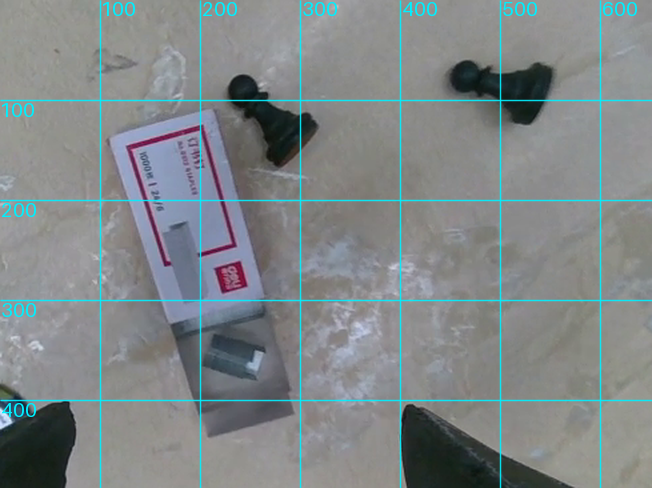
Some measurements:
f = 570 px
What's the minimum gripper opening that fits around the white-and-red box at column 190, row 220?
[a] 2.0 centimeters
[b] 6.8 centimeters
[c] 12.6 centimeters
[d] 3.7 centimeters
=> d
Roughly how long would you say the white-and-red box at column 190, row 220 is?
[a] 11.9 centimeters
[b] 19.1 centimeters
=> a
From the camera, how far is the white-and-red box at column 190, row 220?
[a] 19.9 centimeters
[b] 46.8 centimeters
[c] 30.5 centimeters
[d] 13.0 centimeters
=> a
